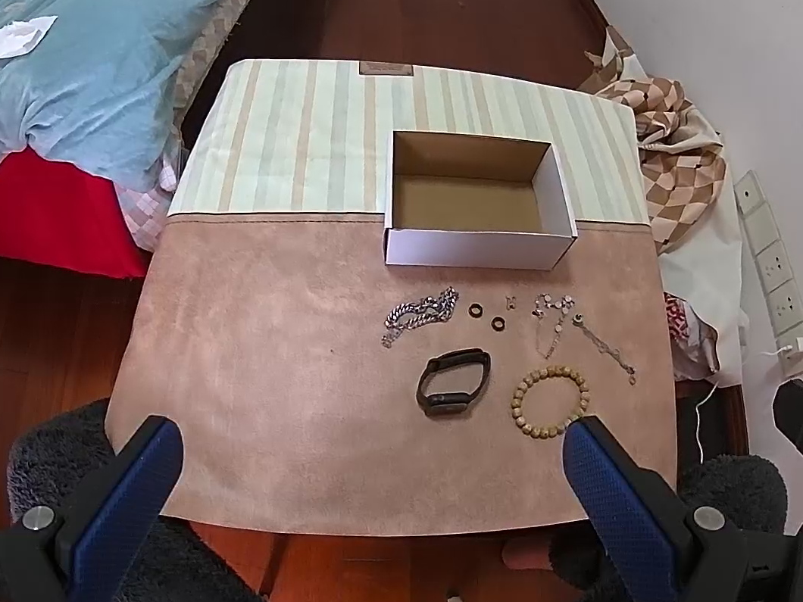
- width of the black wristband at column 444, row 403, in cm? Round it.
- I'd estimate 7 cm.
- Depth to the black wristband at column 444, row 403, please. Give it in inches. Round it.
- Somewhere near 16 in.
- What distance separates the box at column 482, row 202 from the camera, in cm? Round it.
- I'd estimate 50 cm.
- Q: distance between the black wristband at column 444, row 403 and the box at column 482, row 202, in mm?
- Somewhere around 229 mm.
